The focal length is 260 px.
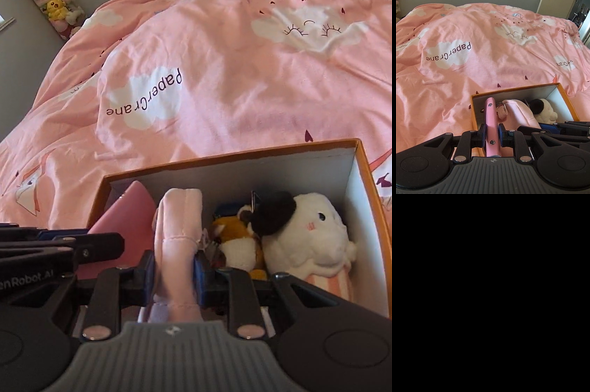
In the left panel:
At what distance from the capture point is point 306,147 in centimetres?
17.9

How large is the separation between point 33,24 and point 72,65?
1419 mm

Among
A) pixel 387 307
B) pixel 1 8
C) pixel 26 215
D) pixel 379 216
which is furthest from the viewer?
pixel 1 8

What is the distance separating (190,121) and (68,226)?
241mm

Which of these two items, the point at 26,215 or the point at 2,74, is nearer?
the point at 26,215

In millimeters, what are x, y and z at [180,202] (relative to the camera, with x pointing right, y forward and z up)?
(-9, 160, -4)

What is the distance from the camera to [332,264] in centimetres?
17.6

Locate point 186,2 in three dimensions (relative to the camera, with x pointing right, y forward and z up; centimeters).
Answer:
(-1.3, 47.3, 43.1)

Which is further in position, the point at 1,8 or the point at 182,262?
the point at 1,8

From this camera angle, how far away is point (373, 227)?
0.142 metres

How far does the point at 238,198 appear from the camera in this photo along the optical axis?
24.2cm

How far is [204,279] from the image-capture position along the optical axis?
100mm

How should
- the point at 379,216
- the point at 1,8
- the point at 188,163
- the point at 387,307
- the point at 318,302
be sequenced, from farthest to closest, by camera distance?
the point at 1,8
the point at 188,163
the point at 379,216
the point at 387,307
the point at 318,302

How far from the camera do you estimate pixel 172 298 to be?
12.0 centimetres

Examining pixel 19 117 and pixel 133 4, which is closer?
pixel 133 4

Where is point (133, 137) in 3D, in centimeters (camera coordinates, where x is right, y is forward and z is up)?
(-10.3, 42.5, 9.9)

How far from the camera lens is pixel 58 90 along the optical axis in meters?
0.632

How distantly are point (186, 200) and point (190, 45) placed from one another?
346 millimetres

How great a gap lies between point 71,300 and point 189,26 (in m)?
0.483

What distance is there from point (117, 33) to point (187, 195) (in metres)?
0.788

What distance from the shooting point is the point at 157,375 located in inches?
1.63

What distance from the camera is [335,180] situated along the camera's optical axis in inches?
7.99

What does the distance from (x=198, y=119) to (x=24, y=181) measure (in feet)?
1.157
